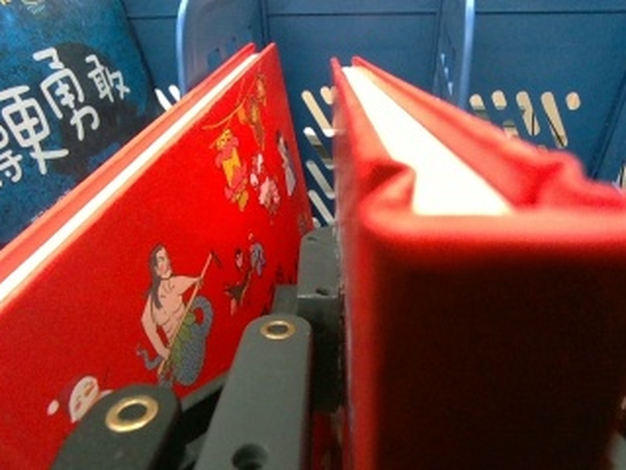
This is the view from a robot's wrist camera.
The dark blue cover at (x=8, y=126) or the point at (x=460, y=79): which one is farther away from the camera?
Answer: My answer is the dark blue cover at (x=8, y=126).
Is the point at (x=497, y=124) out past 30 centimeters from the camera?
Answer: no
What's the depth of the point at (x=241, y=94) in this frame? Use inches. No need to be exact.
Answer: 6 inches or so.
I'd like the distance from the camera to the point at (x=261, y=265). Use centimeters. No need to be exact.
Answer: 15 centimeters.
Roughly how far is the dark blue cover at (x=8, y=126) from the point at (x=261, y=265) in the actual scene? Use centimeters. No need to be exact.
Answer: Roughly 10 centimeters.
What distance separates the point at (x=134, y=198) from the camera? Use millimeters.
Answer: I'd say 86 millimeters.
